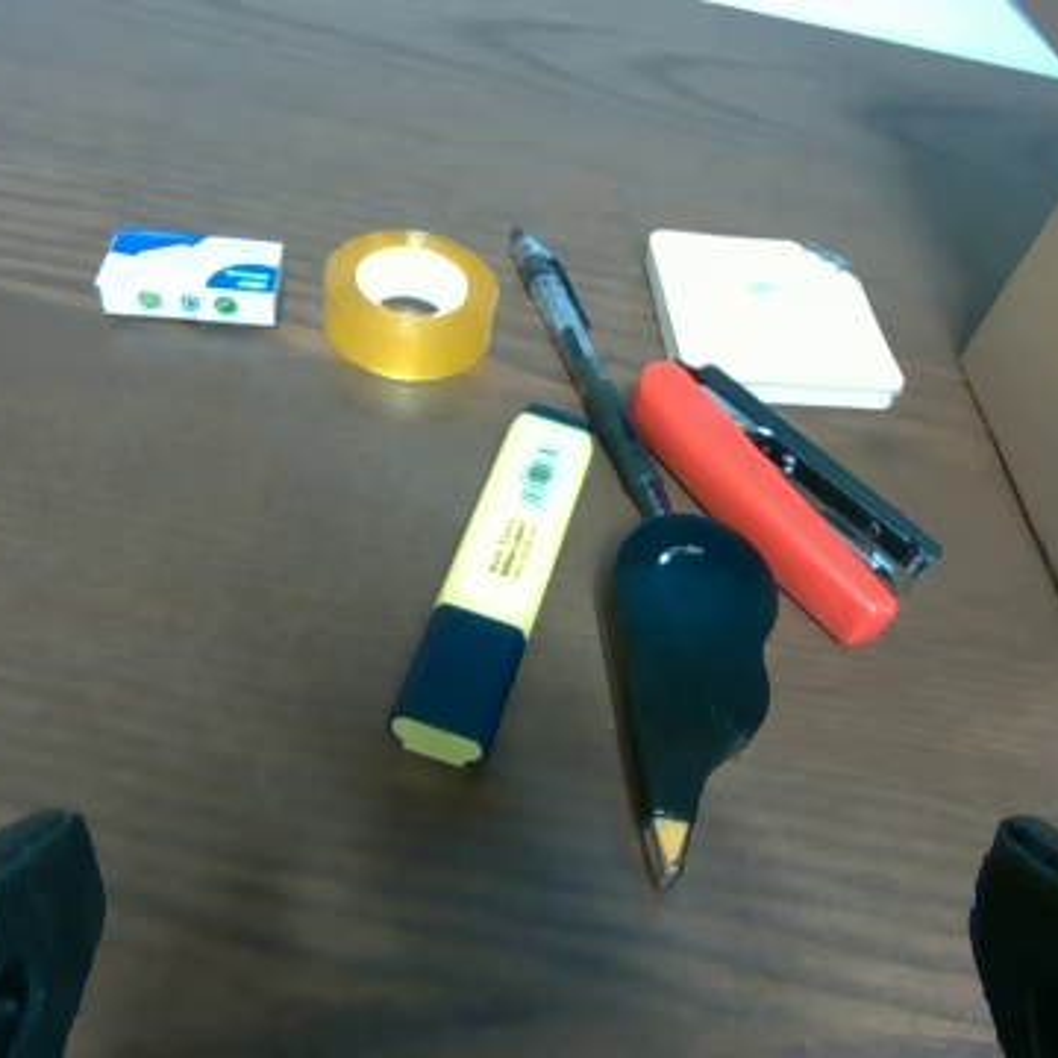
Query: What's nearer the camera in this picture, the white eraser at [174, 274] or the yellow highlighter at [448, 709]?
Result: Looking at the white eraser at [174, 274] and the yellow highlighter at [448, 709], what sits nearer the lens is the yellow highlighter.
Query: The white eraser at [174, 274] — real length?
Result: At its longest, the white eraser at [174, 274] measures roughly 5.3 centimeters.
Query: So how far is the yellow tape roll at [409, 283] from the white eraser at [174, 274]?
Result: The direct distance between the yellow tape roll at [409, 283] and the white eraser at [174, 274] works out to 7.3 centimeters.
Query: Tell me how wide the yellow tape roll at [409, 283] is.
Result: The real-world width of the yellow tape roll at [409, 283] is close to 5.3 centimeters.
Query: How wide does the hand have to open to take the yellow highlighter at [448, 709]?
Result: For the yellow highlighter at [448, 709], the width is 2.4 centimeters.
